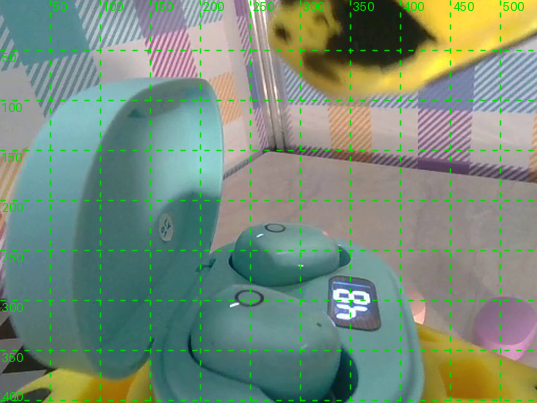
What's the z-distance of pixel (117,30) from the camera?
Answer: 0.569 meters
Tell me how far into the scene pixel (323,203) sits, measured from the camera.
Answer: 0.606 meters
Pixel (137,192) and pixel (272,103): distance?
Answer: 0.795 meters
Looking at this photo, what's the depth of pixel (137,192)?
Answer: 0.066 meters
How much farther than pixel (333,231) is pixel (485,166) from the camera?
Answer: 0.132 meters
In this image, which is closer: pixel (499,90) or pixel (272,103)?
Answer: Pixel (499,90)
